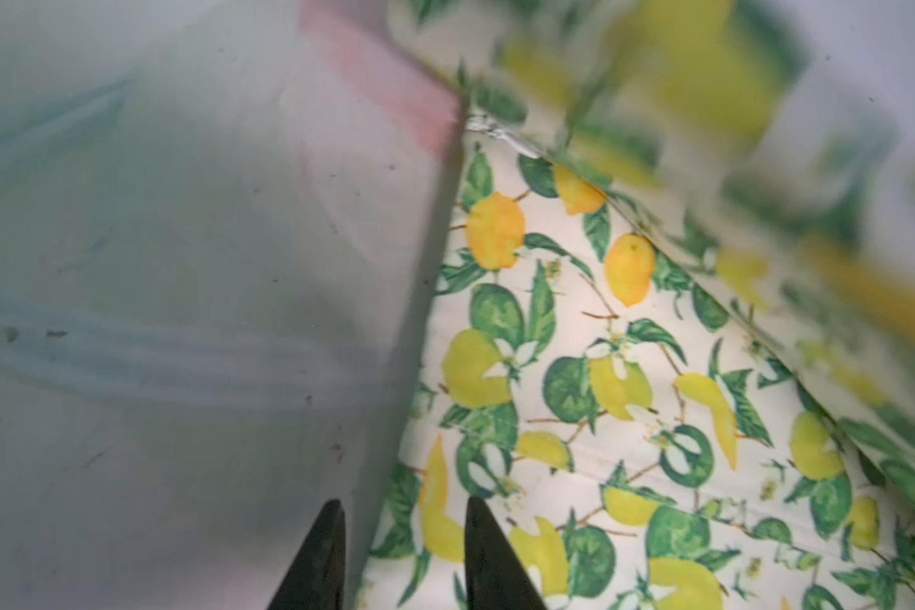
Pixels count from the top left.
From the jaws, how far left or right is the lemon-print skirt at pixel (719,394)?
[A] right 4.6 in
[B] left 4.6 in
[A]
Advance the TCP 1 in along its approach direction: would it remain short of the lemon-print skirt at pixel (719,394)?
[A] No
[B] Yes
[B]
